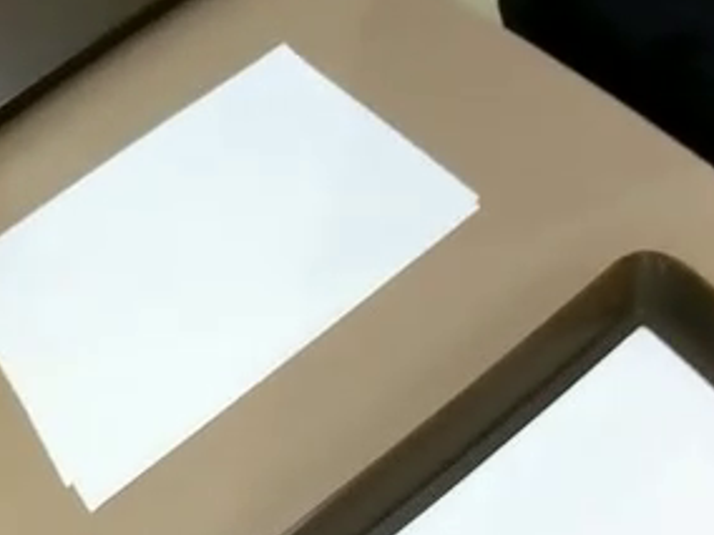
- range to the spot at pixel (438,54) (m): 0.640
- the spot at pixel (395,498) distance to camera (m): 0.453
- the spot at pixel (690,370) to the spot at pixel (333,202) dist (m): 0.245
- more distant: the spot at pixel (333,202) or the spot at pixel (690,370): spot at pixel (333,202)
